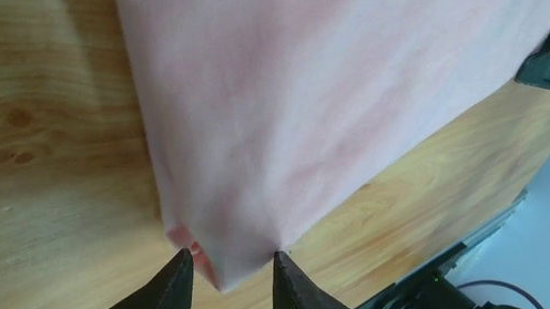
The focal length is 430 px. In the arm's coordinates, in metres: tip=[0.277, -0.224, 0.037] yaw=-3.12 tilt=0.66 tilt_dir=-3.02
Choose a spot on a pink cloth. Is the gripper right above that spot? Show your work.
Pink cloth: pixel (297, 60)
Going straight down, the gripper lands at: (230, 263)
Offset right in the picture ≈ 0.023 m
Offset up in the picture ≈ 0.068 m
Picture right, in the arm's axes = (cos(yaw), sin(yaw)) = (cos(-3.12), sin(-3.12)) = (-1.000, -0.022)
Picture up, in the arm's axes = (-sin(yaw), cos(yaw)) = (0.022, -1.000)
Move = offset right × picture right + offset up × picture up = 0.023 × (-1.000, -0.022) + 0.068 × (0.022, -1.000) = (-0.022, -0.069) m
Goal = tip + move = (0.277, -0.224) + (-0.022, -0.069) = (0.255, -0.293) m
Length of the move = √((-0.022)² + (-0.069)²) = 0.072 m
Lined up (within 0.02 m)? 0.072 ≥ 0.02, so no
